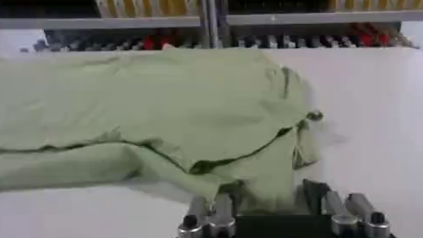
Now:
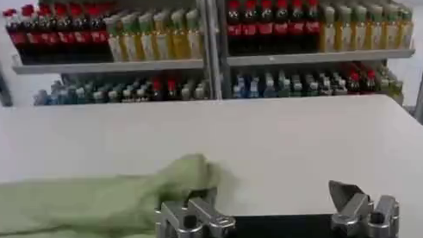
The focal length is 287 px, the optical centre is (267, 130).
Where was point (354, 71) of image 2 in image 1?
[366, 35]
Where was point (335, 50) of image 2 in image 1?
[346, 10]
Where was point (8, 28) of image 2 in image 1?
out of view
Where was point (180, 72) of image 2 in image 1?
[176, 33]
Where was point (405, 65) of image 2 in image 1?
[419, 33]
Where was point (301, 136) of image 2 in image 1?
[315, 87]
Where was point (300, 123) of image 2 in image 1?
[313, 74]
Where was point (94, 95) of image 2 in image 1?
hidden
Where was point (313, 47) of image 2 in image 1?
[322, 6]
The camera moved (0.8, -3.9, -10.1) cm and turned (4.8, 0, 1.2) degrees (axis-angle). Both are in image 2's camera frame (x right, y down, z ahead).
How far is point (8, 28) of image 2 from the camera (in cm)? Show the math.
Same point in image 1: out of view, so can't triangulate
Depth by eye ~ 125.8 cm
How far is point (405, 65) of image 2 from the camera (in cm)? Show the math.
Same point in image 1: (419, 33)
Lens distortion: small
Corrected for the turn = (419, 33) rotated by (-4.8, 0, -1.2) degrees = (413, 56)
Shift in y = 56 - 65 = -9 px, too small to triangulate
Depth by eye ~ 188.8 cm
